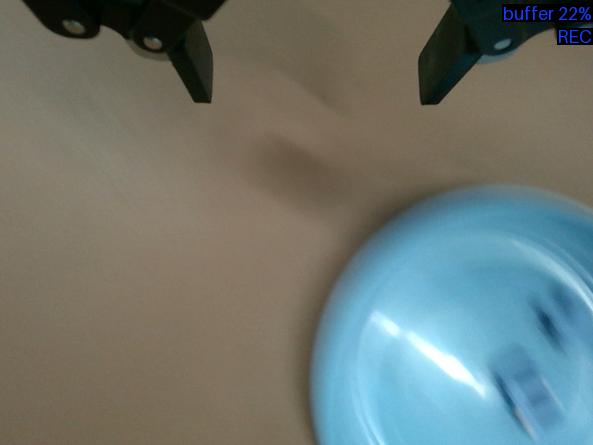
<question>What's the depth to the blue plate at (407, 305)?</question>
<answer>193 millimeters</answer>
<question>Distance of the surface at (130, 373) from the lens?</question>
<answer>193 millimeters</answer>
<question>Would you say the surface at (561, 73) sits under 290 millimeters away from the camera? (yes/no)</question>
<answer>Yes</answer>
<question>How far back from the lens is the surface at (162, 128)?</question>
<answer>205 millimeters</answer>
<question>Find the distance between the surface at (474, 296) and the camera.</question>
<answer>196 millimeters</answer>
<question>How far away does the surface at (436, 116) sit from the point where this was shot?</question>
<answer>210 millimeters</answer>
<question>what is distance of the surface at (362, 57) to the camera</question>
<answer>211 millimeters</answer>
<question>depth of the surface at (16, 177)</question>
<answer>200 millimeters</answer>
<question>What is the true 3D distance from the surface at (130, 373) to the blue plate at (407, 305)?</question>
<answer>154 millimeters</answer>
